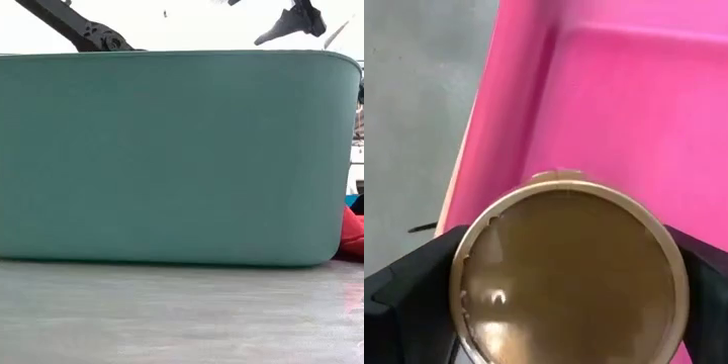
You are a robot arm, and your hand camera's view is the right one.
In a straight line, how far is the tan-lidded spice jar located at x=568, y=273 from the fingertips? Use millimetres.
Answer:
26
